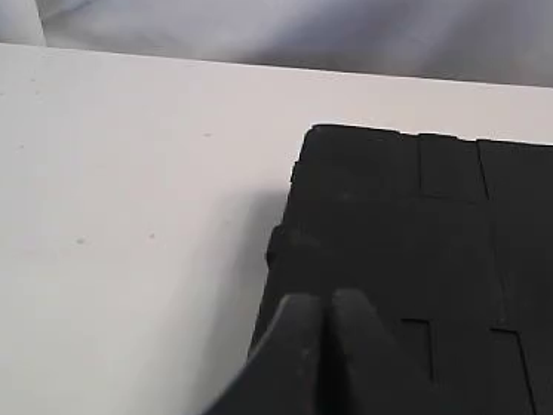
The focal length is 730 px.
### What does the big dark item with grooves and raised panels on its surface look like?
It looks like a black hard plastic case.

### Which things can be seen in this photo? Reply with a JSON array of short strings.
["black plastic case", "white tabletop", "pale sheeting in the background", "dark gripper fingers"]

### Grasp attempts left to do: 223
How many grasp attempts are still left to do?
223 grasp attempts

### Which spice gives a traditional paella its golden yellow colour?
Saffron

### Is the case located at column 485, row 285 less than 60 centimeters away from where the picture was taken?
Yes

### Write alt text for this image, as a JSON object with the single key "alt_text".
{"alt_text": "A black grooved case resting on a white surface, with blurry dark gripper fingers at the bottom edge and pale sheeting behind."}

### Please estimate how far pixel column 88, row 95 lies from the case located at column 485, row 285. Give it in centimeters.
41

